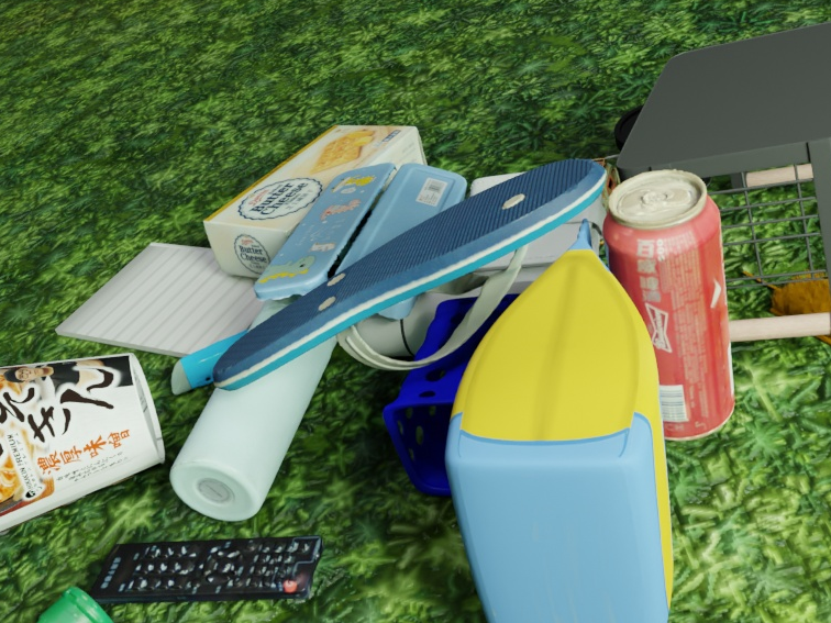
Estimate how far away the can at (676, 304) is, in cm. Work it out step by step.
Opposite edges: (652, 171), (687, 440)
Actual size parallel to the image plane ~ 16.5 cm
Size in pixels = sqrt((687 - 652)**2 + (440 - 171)**2) = 271 px
Focal length ~ 1010 px
Distance = focal length * actual size / size in pixels = 1010 * 16.5 / 271 = 61.5 cm
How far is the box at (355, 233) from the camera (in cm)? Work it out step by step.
Opposite edges: (256, 296), (460, 176)
Actual size parallel to the image plane ~ 18.8 cm
Size in pixels = sqrt((460 - 256)**2 + (296 - 176)**2) = 237 px
Distance = focal length * actual size / size in pixels = 1010 * 18.8 / 237 = 80.1 cm
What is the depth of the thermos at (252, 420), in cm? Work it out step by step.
Opposite edges: (322, 342), (237, 521)
Actual size parallel to the image plane ~ 14.6 cm
Size in pixels = sqrt((322 - 237)**2 + (521 - 342)**2) = 198 px
Distance = focal length * actual size / size in pixels = 1010 * 14.6 / 198 = 74.5 cm
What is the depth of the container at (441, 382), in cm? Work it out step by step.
Opposite edges: (508, 294), (440, 496)
Actual size parallel to the image plane ~ 14.2 cm
Size in pixels = sqrt((508 - 440)**2 + (496 - 294)**2) = 213 px
Distance = focal length * actual size / size in pixels = 1010 * 14.2 / 213 = 67.3 cm
